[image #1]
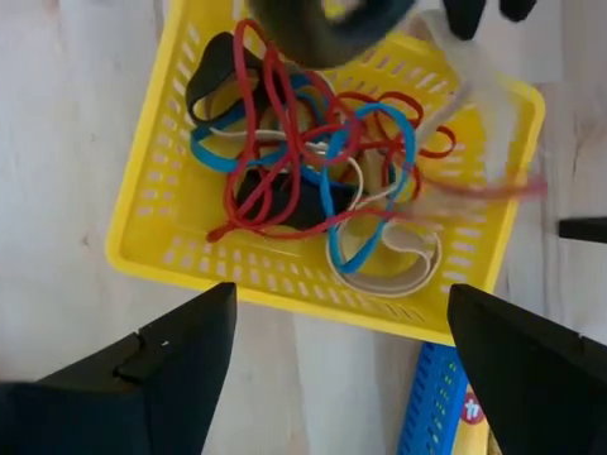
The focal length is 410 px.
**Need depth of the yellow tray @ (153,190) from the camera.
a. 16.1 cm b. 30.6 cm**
a

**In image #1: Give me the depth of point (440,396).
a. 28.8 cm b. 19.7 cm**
b

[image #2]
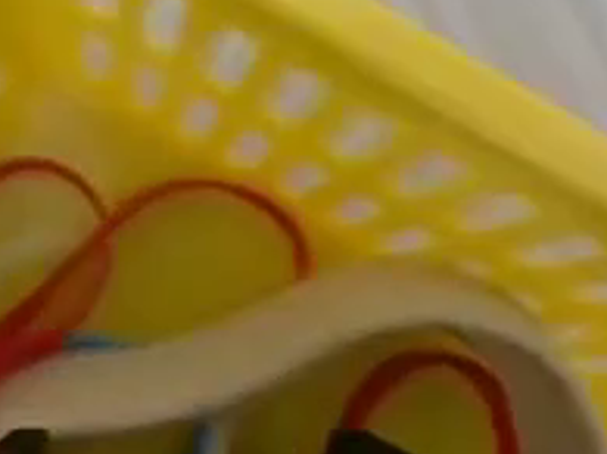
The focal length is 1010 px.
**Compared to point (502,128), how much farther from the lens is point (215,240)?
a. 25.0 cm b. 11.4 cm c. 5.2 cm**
c

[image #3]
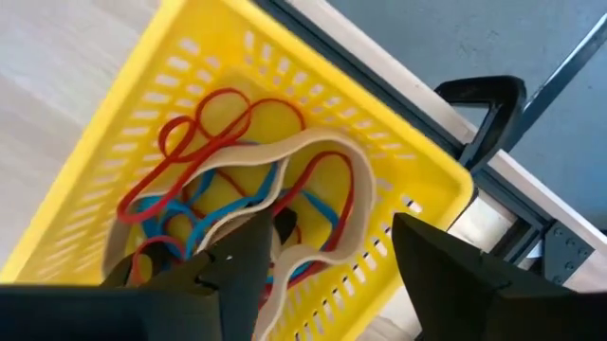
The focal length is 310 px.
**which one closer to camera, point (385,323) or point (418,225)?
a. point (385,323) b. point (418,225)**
b

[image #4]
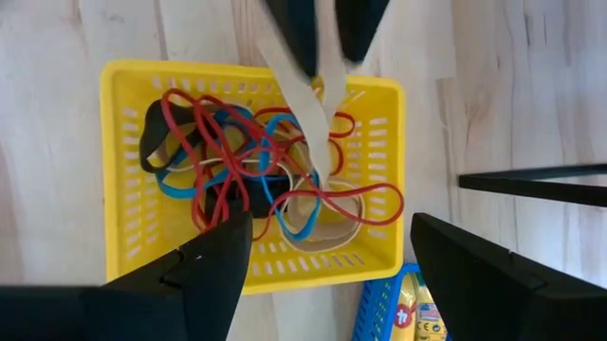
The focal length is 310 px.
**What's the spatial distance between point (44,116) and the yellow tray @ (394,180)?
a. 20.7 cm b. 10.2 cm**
a

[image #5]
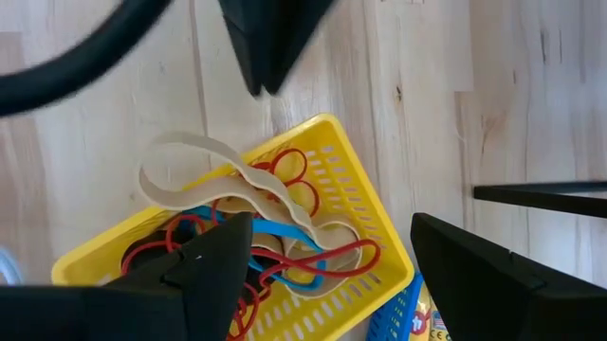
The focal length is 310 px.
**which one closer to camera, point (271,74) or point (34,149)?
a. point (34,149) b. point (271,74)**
b

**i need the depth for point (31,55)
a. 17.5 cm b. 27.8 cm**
a

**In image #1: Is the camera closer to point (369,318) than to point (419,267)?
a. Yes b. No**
a

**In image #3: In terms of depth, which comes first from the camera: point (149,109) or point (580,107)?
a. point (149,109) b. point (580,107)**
a

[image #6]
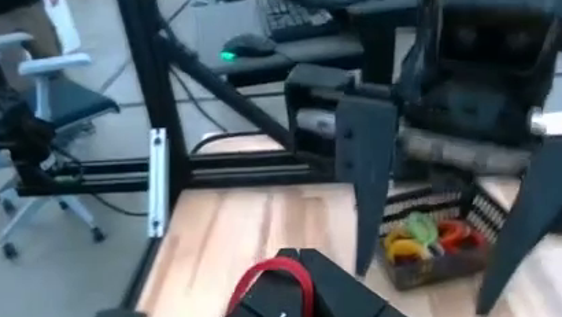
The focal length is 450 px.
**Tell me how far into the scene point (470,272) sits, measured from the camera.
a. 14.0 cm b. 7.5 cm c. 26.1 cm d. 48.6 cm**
d

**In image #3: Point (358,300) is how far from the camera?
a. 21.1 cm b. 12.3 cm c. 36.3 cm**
b

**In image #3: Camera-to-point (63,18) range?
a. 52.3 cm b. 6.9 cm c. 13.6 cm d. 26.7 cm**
c

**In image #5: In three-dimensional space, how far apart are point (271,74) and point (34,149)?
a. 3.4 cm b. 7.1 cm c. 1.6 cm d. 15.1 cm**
d

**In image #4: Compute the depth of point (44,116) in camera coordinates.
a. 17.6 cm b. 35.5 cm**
a

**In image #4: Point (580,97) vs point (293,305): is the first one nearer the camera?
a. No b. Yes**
a

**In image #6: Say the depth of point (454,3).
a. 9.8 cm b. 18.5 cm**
b

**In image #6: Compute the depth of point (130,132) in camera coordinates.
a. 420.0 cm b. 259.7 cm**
b

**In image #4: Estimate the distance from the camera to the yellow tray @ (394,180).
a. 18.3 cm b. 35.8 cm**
a

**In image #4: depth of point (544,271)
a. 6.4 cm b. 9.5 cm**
a

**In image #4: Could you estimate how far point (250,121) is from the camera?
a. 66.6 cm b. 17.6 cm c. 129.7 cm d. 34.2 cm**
b

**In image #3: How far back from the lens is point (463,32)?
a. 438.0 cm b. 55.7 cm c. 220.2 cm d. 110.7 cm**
d

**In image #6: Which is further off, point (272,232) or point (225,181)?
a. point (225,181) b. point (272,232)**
a

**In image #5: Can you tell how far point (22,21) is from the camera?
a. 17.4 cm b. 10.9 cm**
a

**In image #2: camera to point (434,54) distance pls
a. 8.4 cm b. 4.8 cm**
a

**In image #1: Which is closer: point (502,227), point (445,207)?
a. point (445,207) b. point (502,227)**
b

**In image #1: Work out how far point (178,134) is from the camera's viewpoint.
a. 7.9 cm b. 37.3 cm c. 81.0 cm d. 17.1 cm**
d

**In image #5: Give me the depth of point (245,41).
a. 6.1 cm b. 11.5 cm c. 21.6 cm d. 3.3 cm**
b

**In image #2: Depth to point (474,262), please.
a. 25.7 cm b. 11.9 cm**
b

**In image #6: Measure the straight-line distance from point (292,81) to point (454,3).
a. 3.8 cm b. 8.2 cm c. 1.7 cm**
b

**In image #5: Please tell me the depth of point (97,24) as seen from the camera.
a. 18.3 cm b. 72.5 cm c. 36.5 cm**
a

